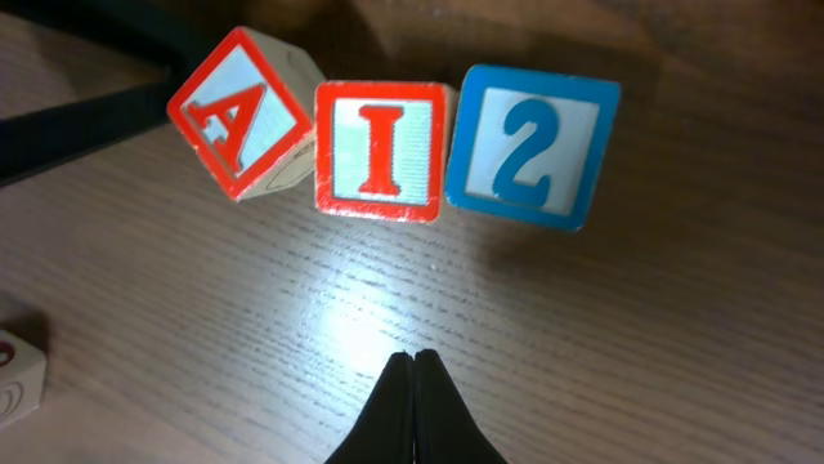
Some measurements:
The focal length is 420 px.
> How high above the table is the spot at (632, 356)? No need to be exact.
~0 centimetres
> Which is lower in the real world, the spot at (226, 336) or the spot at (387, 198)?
the spot at (226, 336)
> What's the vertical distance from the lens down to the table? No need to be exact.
~12 centimetres
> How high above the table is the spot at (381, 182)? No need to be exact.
~3 centimetres
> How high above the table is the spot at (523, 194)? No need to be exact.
~3 centimetres
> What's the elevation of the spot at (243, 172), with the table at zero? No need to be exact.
~3 centimetres
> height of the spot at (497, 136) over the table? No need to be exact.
~3 centimetres
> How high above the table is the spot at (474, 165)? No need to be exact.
~3 centimetres
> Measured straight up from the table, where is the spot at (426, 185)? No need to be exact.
~3 centimetres
